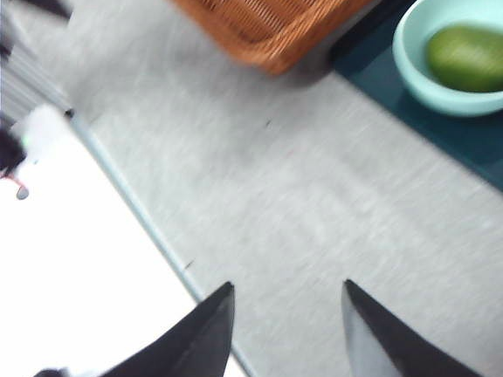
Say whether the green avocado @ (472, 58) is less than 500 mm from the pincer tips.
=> yes
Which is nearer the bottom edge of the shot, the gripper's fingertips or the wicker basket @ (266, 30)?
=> the gripper's fingertips
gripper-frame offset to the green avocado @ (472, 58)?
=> right by 143 mm, up by 63 mm and forward by 219 mm
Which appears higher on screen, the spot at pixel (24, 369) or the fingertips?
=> the fingertips
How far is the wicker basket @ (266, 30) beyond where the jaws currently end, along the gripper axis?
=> ~367 mm
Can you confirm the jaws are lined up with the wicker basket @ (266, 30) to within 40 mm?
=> no
